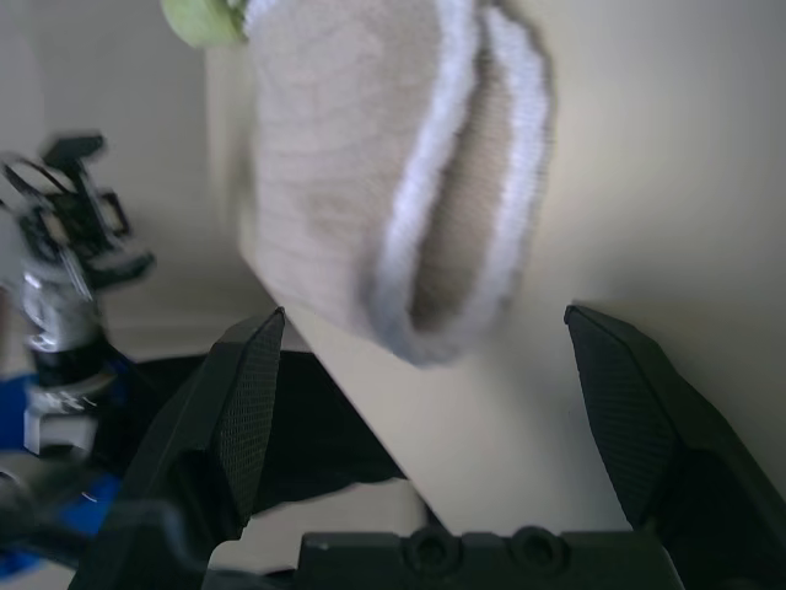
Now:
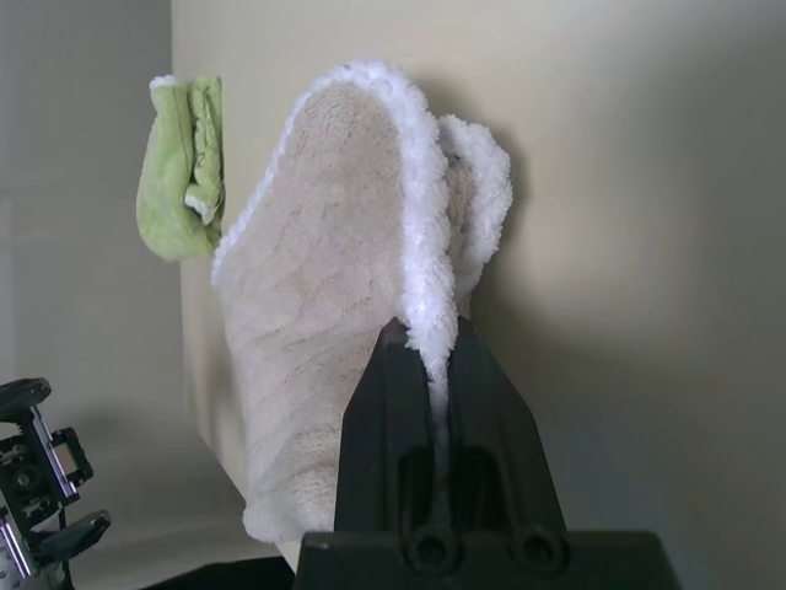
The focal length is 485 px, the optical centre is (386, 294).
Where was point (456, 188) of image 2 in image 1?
moved
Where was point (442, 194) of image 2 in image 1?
moved
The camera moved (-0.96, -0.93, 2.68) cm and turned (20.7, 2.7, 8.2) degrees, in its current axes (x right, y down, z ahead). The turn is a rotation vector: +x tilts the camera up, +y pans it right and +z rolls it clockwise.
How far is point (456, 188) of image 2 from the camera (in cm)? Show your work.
Match in image 1: it moved, so can't triangulate
Depth ≈ 11.7 cm
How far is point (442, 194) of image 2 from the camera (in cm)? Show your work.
Match in image 1: it moved, so can't triangulate
Depth ≈ 10.9 cm
